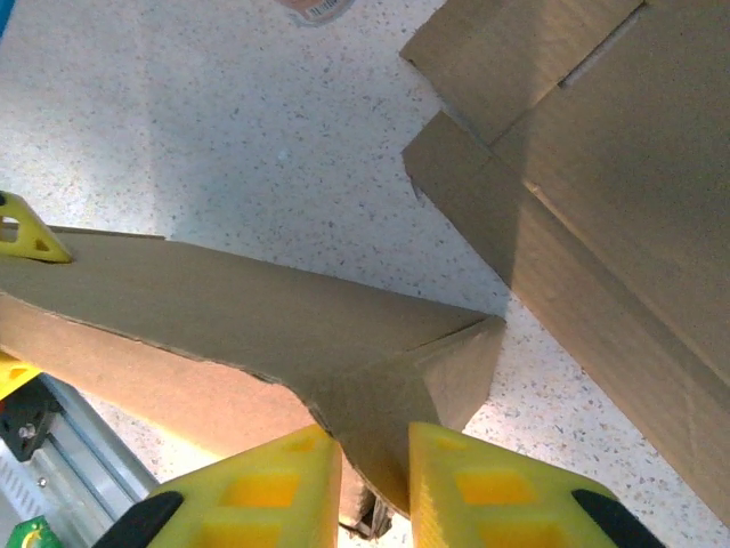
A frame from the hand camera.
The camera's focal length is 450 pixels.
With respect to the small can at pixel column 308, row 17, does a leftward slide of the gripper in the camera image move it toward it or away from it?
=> toward it
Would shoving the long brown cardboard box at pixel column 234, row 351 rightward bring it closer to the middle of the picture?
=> yes
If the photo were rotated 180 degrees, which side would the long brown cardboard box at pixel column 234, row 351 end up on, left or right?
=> right
